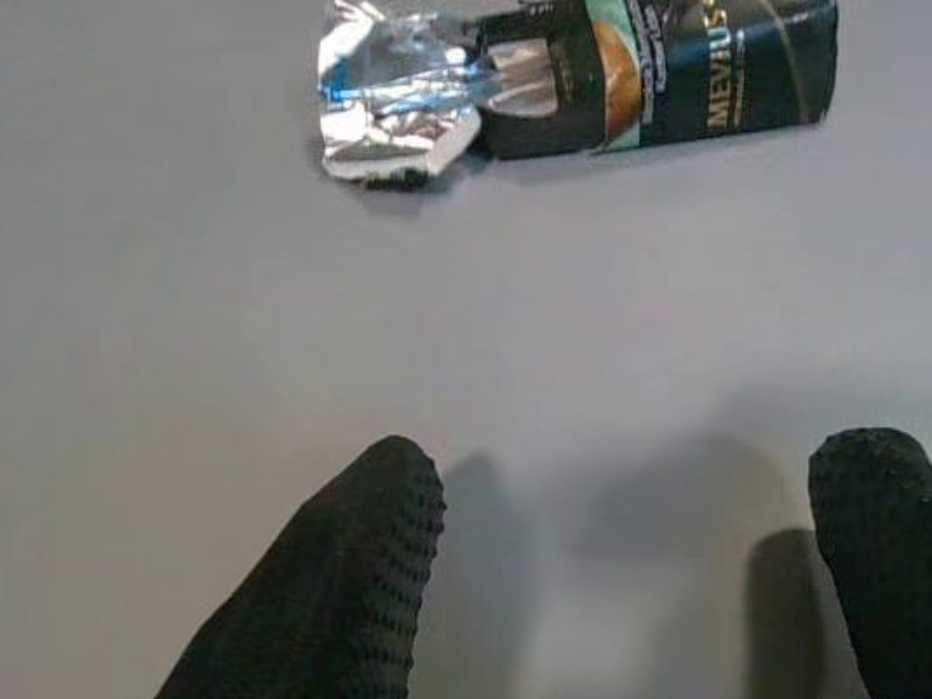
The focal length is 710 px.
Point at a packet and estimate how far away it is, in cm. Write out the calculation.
Location: (575, 77)
Endpoints: (317, 92), (833, 92)
Span in pixels = 833 − 317 = 516 px
True span ≈ 12.7 cm
Distance = focal length × true span ÷ span in pixels = 710 × 12.7 ÷ 516 = 17.5 cm
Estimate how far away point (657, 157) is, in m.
0.171
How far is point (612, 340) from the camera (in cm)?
13.1
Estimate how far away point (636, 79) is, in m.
0.160
